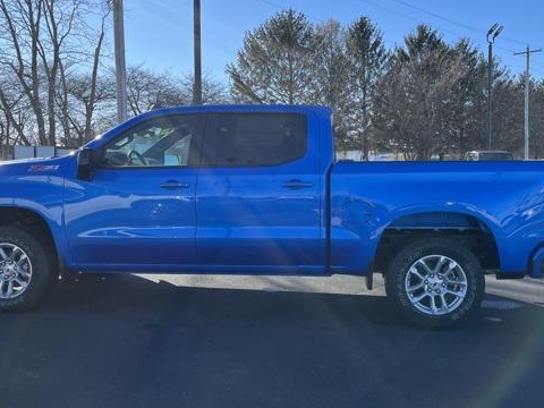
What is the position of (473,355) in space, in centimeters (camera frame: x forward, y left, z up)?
(432, -161, -121)

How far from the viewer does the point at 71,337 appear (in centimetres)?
473

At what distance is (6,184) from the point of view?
5.18m

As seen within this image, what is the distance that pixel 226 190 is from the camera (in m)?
4.94

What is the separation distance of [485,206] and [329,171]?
1.41 m

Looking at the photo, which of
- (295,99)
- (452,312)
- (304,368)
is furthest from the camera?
(295,99)

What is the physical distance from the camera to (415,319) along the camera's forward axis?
492cm

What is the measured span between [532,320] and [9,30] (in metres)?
24.3

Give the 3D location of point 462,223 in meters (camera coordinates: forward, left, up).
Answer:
(4.96, -1.76, -0.18)

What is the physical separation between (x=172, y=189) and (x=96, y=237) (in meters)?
0.88

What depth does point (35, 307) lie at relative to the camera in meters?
5.44

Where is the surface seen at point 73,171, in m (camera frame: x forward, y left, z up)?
(5.14, 1.89, 0.31)

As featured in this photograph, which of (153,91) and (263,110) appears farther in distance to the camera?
(153,91)

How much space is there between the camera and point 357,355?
169 inches

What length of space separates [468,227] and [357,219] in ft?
3.44

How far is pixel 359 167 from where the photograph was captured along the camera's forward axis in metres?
4.86

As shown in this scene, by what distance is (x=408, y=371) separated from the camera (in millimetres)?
3989

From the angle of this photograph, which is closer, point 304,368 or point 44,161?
point 304,368

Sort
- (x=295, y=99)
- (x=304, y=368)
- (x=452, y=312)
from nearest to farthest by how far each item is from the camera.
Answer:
(x=304, y=368), (x=452, y=312), (x=295, y=99)

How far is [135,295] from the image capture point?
617 cm

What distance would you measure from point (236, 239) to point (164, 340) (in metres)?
1.08

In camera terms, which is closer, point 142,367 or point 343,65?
point 142,367

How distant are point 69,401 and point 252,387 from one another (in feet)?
3.90
